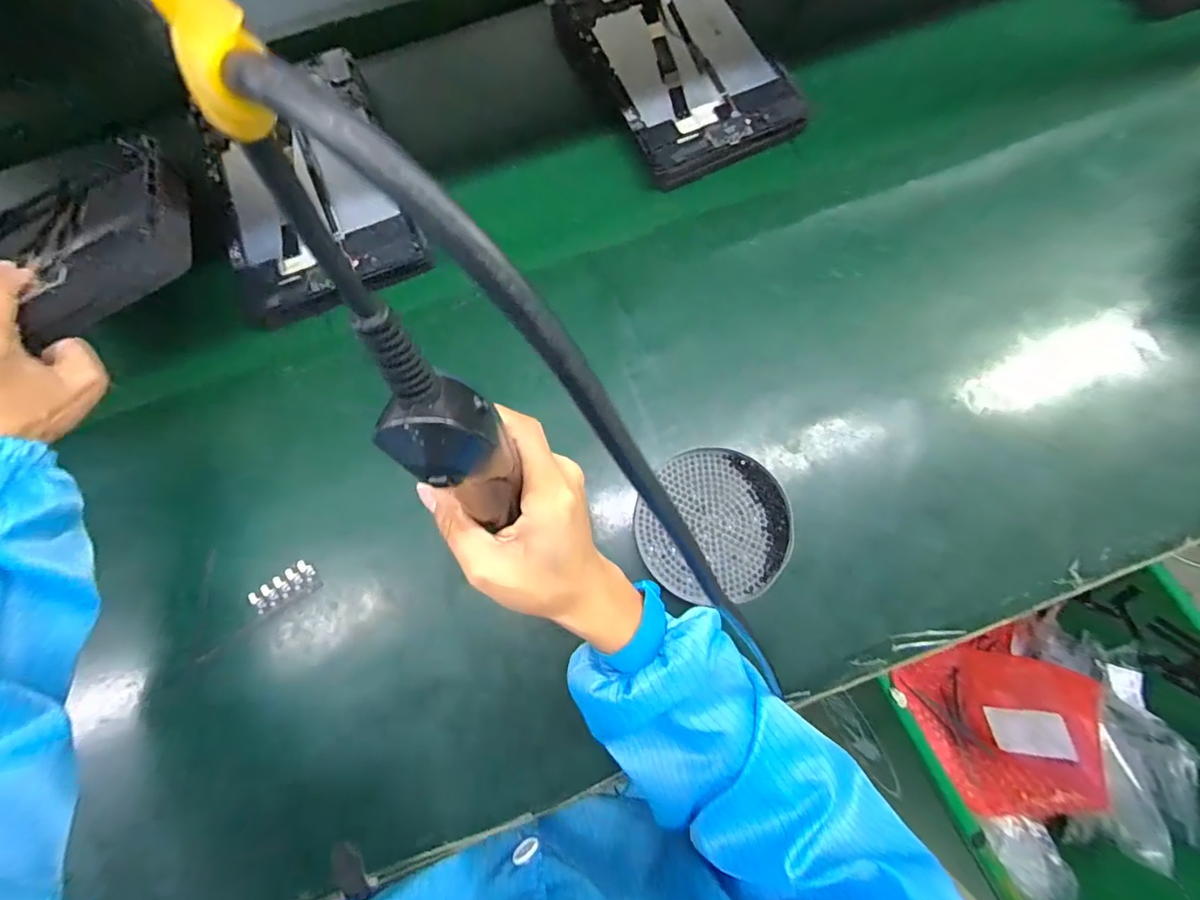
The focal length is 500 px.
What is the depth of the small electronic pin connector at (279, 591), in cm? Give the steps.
Edge pixels: (253, 610), (315, 569)
True size ≈ 5.6 cm
Size in pixels = sqrt((315 - 253)^2 + (610 - 569)^2) = 74 px
Depth = focal length * true size / size in pixels = 500 * 5.6 / 74 = 37.8 cm
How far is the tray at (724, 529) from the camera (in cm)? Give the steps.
Edge pixels: (632, 526), (792, 526)
True size ≈ 12.2 cm
Size in pixels = 792 - 632 = 160 px
Depth = focal length * true size / size in pixels = 500 * 12.2 / 160 = 38.1 cm
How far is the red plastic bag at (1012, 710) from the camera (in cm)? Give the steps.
Edge pixels: (893, 687), (1102, 687)
True size ≈ 23.9 cm
Size in pixels = 1102 - 893 = 209 px
Depth = focal length * true size / size in pixels = 500 * 23.9 / 209 = 57.2 cm
